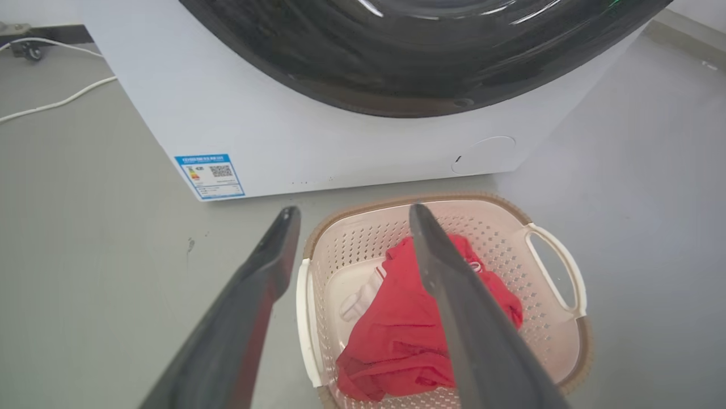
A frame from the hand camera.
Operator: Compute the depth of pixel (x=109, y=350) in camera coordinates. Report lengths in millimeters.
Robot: approximately 373mm
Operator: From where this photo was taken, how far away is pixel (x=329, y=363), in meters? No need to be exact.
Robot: approximately 0.33m
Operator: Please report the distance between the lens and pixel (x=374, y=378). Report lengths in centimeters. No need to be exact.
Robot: approximately 35cm
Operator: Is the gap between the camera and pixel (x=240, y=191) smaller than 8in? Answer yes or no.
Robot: no
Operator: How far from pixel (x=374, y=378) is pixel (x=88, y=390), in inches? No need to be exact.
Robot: approximately 15in
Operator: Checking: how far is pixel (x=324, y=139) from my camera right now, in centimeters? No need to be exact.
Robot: approximately 40cm
